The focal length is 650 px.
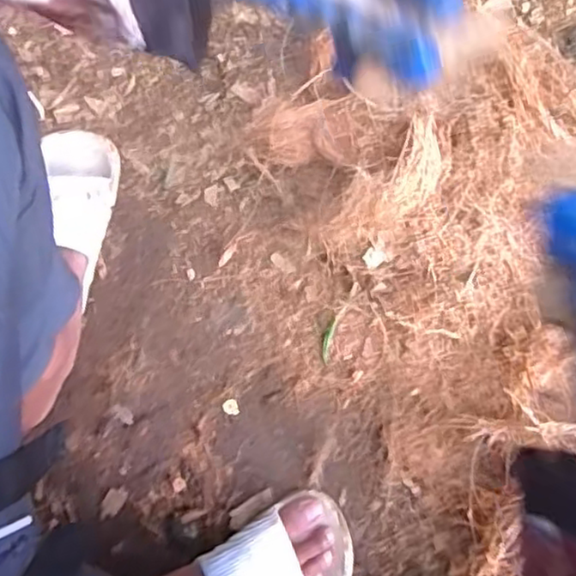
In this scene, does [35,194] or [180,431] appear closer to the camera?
[35,194]

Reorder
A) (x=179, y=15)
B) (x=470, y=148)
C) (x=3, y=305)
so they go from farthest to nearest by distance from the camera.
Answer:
(x=470, y=148) → (x=3, y=305) → (x=179, y=15)

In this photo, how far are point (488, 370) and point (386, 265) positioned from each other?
0.17 m

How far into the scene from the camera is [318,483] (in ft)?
2.38

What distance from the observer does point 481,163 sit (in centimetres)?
67.7

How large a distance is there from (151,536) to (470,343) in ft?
1.27

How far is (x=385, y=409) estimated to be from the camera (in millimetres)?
735

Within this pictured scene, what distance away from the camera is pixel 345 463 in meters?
0.73

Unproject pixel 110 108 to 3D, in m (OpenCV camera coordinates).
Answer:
(-0.214, -0.218, 0.777)

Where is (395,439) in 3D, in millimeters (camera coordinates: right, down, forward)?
(115, 157, 712)

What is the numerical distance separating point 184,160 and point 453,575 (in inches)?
21.11

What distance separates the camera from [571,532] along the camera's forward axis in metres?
0.29

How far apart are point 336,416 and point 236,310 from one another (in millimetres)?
162

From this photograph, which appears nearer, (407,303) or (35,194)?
(35,194)

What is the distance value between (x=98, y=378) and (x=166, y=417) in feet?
0.28

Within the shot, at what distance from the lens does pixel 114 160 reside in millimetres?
744

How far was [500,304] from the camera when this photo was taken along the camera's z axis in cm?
68.8

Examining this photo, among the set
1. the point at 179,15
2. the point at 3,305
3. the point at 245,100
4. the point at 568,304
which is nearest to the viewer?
the point at 568,304

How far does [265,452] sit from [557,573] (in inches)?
18.08

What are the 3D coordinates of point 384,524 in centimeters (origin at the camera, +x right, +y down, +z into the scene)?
(10.3, 24.4, 72.0)

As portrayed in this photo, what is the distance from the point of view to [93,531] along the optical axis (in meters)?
0.71

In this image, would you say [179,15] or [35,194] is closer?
[179,15]

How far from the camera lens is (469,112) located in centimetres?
67.4
